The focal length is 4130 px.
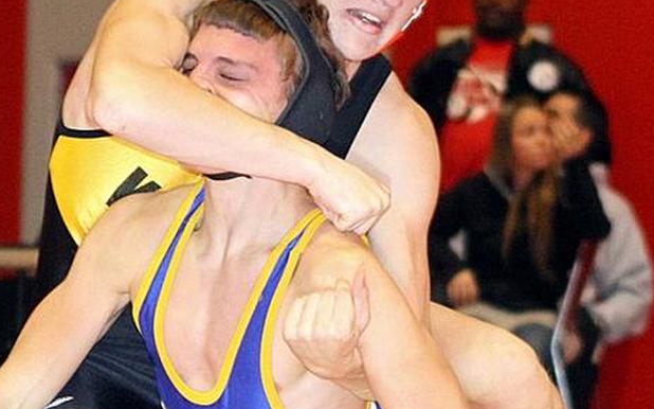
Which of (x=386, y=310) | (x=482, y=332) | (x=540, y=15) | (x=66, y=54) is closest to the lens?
(x=386, y=310)

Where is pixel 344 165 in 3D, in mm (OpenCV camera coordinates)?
(23, -51, 5483)

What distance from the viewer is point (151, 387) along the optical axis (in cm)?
655

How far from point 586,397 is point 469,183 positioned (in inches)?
49.7

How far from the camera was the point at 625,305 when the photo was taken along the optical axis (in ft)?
47.7

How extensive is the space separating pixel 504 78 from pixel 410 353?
27.0ft

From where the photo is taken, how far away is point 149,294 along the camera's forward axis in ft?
19.8

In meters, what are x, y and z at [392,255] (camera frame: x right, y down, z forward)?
(0.10, 0.08, 6.28)

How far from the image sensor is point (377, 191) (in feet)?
17.9

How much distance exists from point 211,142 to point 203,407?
557mm

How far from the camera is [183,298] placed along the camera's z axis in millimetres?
6032

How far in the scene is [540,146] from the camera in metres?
13.2

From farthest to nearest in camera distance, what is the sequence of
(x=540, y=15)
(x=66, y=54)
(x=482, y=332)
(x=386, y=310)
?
1. (x=66, y=54)
2. (x=540, y=15)
3. (x=482, y=332)
4. (x=386, y=310)

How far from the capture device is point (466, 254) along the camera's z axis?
1350 centimetres

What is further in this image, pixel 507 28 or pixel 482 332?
pixel 507 28

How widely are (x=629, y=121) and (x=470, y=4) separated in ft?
2.94

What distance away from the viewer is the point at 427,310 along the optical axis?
253 inches

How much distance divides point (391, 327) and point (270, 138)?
302mm

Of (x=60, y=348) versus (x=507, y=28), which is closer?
(x=60, y=348)

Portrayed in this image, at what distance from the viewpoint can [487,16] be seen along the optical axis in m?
13.7

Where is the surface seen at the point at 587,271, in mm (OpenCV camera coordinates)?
(881, 227, 13959)

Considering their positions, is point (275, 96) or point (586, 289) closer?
point (275, 96)

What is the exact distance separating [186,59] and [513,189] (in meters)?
7.43
